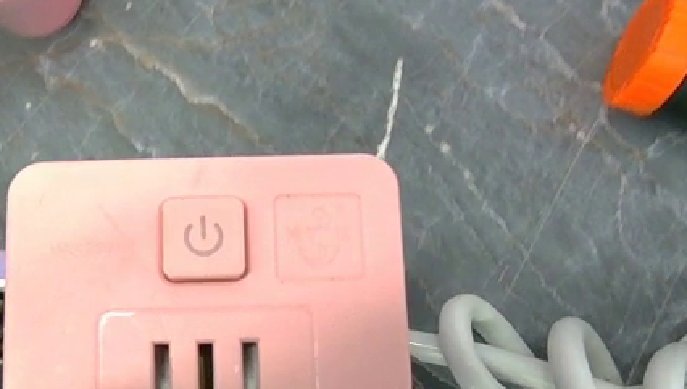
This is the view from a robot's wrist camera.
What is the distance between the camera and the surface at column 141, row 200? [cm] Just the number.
10
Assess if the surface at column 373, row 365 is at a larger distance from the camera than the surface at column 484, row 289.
No.
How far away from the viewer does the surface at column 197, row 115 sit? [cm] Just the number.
20
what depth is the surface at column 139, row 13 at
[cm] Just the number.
20
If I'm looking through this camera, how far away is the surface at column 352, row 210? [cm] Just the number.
10
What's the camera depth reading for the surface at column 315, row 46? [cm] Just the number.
20
